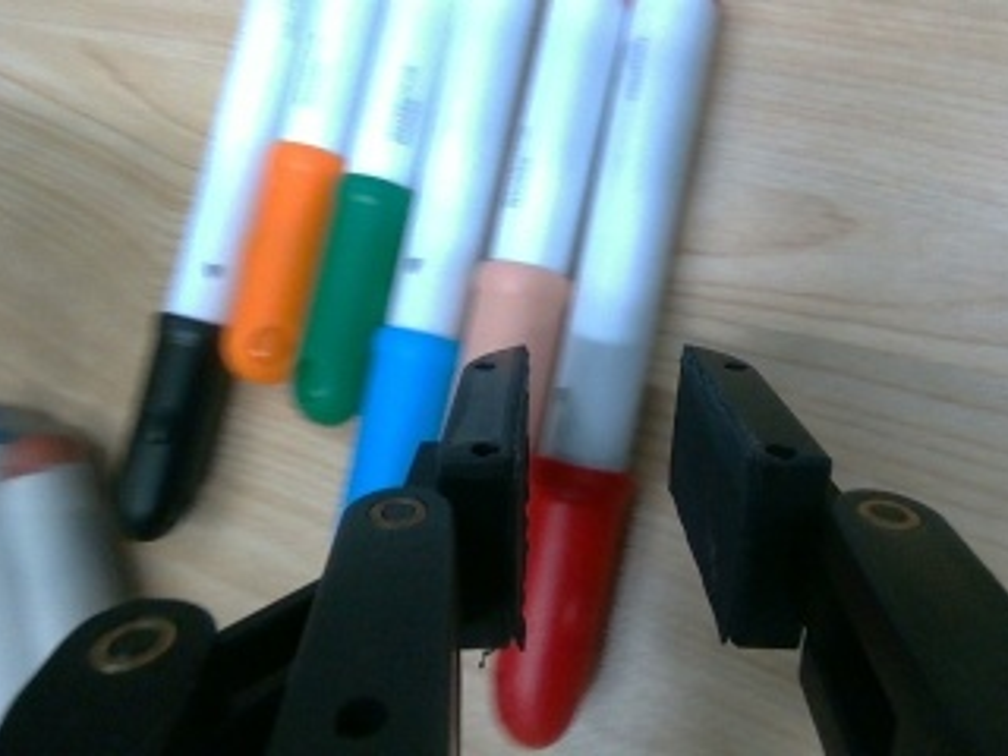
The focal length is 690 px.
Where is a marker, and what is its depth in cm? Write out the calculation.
Location: (578, 467)
Opposite edges: (561, 362), (645, 378)
Size in the image = √((645 - 561)² + (378 - 362)²) = 86 px
Actual size ≈ 1.4 cm
Depth = focal length × actual size / size in the image = 690 × 1.4 / 86 = 11.2 cm
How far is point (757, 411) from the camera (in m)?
0.08
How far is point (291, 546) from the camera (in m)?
0.14
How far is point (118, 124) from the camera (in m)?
0.17
